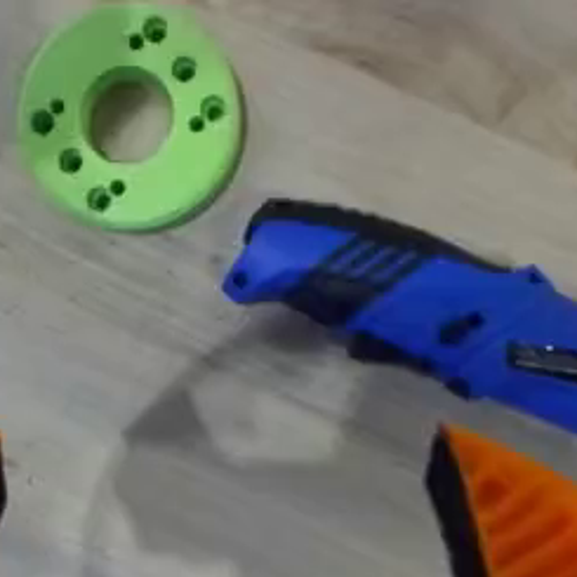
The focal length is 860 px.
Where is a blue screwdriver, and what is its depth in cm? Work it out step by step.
Pixel: (495, 342)
Edge pixels: (497, 403), (541, 274)
Size in the image = sqrt((541 - 497)^2 + (403 - 274)^2) = 136 px
Real size: about 5.1 cm
Depth = focal length * real size / size in the image = 860 * 5.1 / 136 = 32.2 cm
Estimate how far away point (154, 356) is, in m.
0.37
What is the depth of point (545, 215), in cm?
34.9
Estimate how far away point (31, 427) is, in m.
0.38
